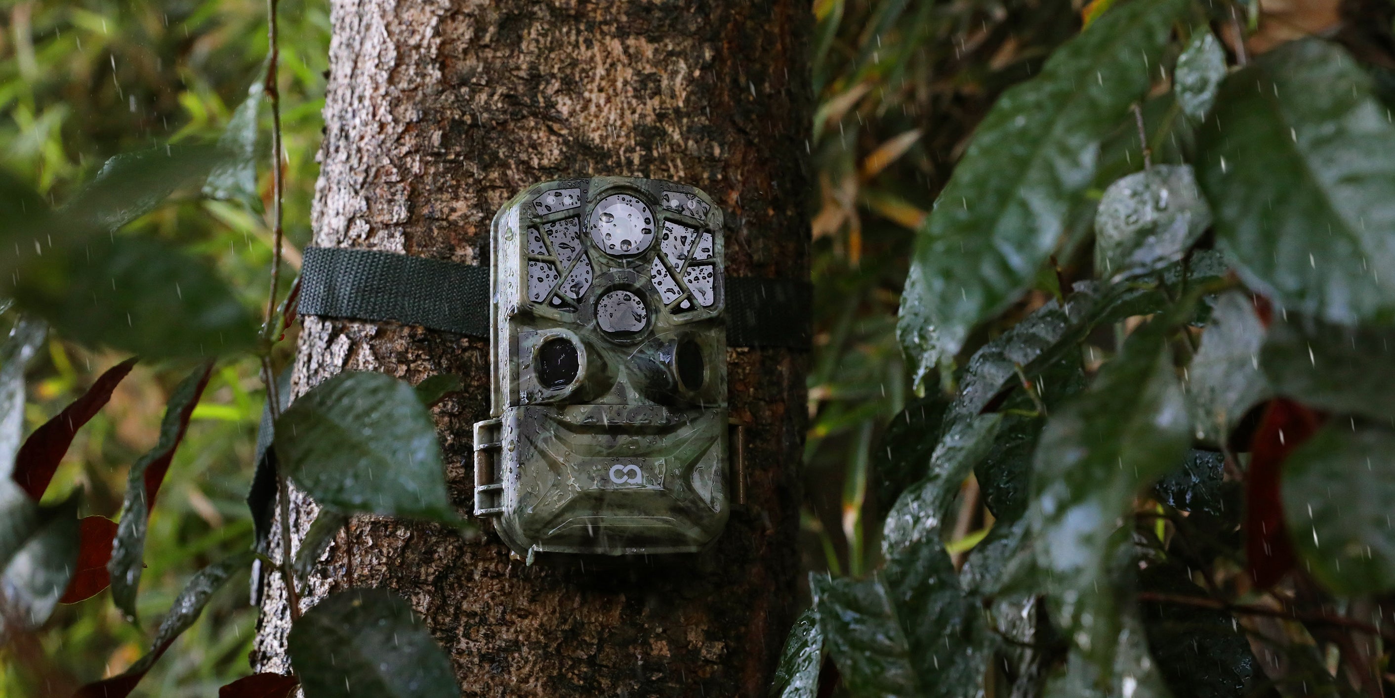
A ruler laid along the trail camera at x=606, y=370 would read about 160 millimetres.
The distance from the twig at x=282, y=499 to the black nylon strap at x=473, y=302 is 164 millimetres.
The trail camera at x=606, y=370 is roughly 100 millimetres across.
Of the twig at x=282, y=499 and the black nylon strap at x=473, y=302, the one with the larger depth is the black nylon strap.
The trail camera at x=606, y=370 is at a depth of 702 millimetres.
